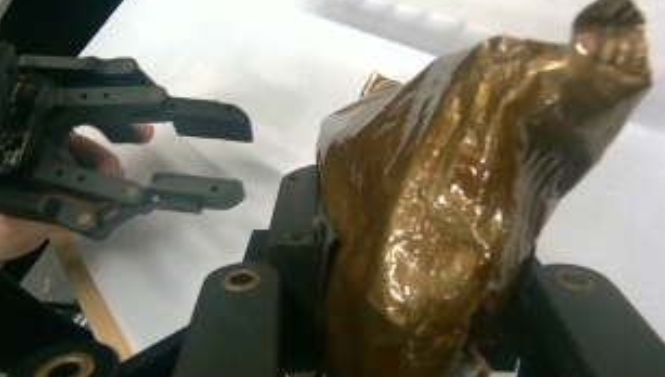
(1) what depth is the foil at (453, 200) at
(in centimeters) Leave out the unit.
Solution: 6.4
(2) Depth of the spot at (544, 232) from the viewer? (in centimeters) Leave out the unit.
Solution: 18.4
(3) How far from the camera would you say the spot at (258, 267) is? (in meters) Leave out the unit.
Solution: 0.076
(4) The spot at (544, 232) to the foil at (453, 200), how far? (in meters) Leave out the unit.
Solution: 0.138
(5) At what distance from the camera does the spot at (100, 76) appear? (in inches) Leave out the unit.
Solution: 9.1
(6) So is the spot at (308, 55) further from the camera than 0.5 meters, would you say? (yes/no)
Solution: No.
